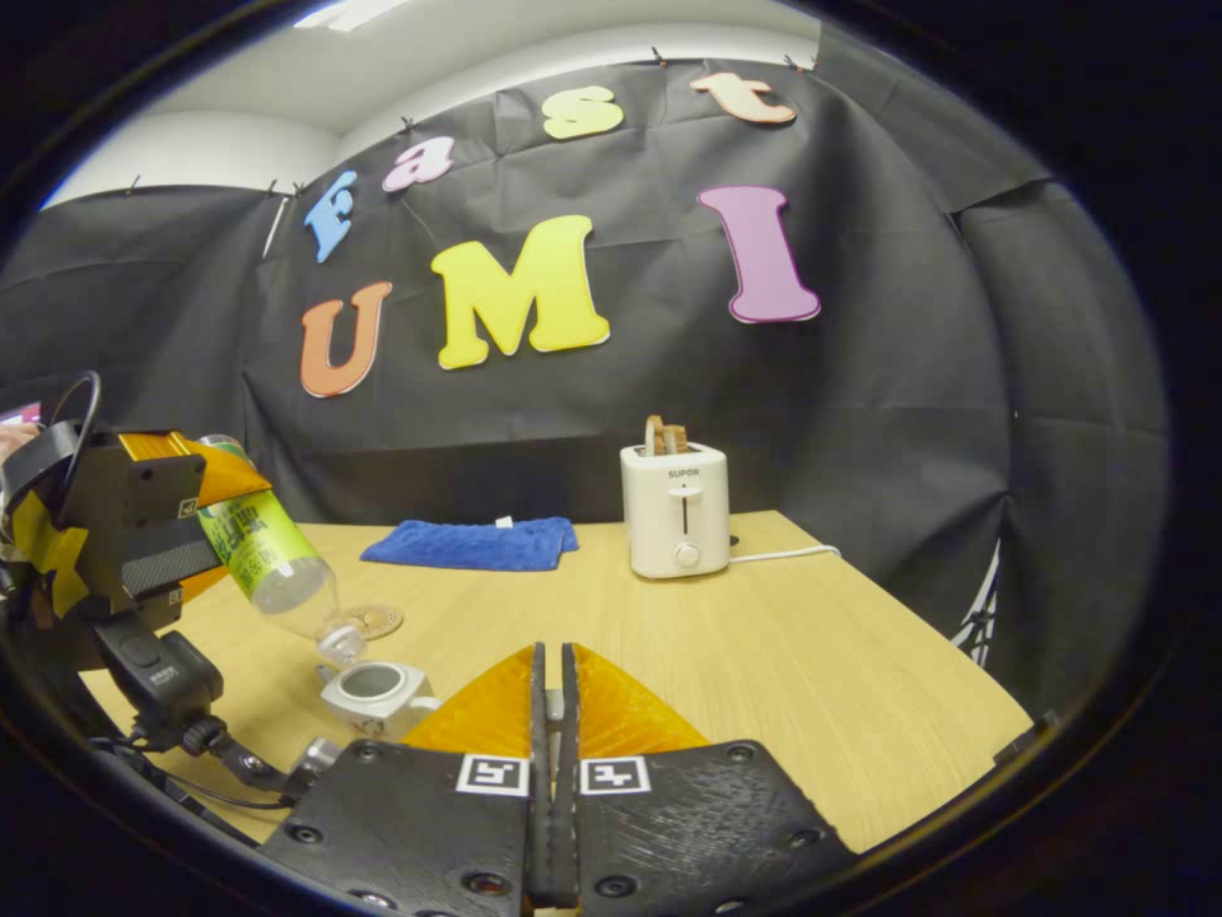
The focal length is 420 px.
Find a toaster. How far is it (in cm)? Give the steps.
Pixel: (677, 510)
Edges: (624, 512), (727, 507)
Size in the image = sqrt((727 - 624)^2 + (512 - 507)^2) = 103 px
Real size ≈ 12.6 cm
Distance = focal length * real size / size in the image = 420 * 12.6 / 103 = 51.4 cm
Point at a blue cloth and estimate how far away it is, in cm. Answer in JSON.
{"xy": [474, 541], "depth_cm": 71.0}
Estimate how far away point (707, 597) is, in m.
0.432
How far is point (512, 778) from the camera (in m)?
0.064
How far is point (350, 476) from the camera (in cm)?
97.8
